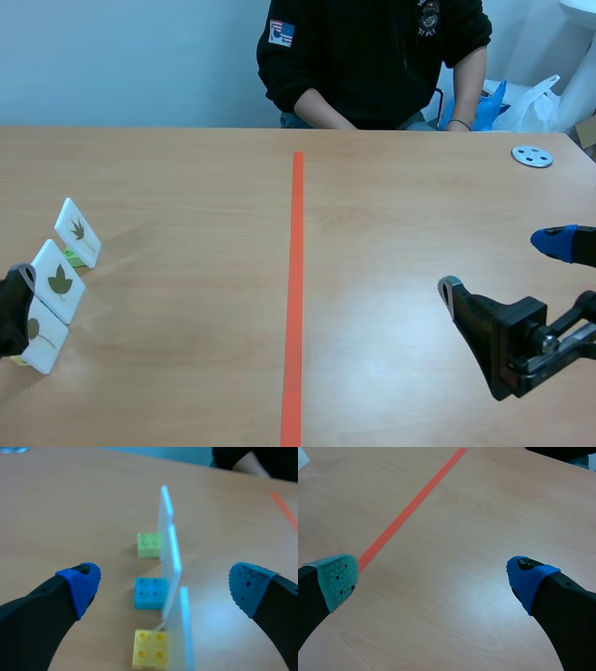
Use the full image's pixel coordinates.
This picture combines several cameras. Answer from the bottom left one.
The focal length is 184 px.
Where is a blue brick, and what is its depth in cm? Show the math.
Location: (150, 592)
Endpoints: (150, 609), (151, 577)
Apparent size = sqrt((151 - 150)**2 + (609 - 577)**2) = 32 px
Actual size ~ 3.9 cm
Distance from the camera = focal length * actual size / apparent size = 184 * 3.9 / 32 = 22.4 cm
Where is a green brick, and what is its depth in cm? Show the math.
Location: (150, 545)
Endpoints: (149, 532), (149, 558)
Apparent size = 558 - 532 = 26 px
Actual size ~ 3.8 cm
Distance from the camera = focal length * actual size / apparent size = 184 * 3.8 / 26 = 26.9 cm
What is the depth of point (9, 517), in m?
0.30
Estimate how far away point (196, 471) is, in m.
0.54
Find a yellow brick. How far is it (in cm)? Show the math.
Location: (150, 649)
Endpoints: (133, 649), (167, 651)
Apparent size = sqrt((167 - 133)**2 + (651 - 649)**2) = 34 px
Actual size ~ 3.3 cm
Distance from the camera = focal length * actual size / apparent size = 184 * 3.3 / 34 = 17.9 cm
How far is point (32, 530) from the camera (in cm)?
29.2
